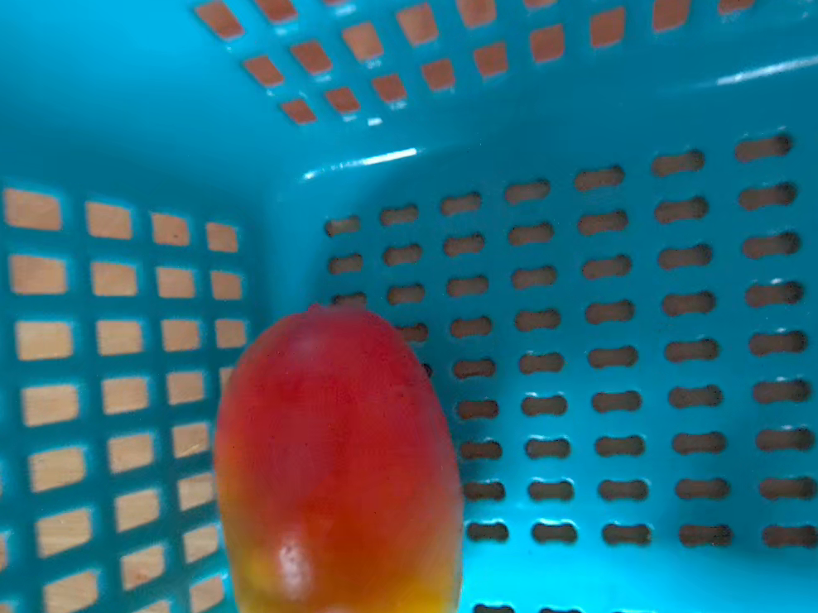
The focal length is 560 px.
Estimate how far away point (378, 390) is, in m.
0.099
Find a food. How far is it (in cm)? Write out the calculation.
Pixel: (339, 495)
Edge pixels: (224, 529), (460, 489)
Apparent size = √((460 - 224)² + (529 - 489)²) = 239 px
Physical size ≈ 4.4 cm
Depth = focal length · physical size / apparent size = 560 · 4.4 / 239 = 10.3 cm
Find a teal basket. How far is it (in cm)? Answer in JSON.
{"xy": [753, 179], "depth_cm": 11.1}
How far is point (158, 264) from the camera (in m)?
0.118
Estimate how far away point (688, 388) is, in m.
0.116
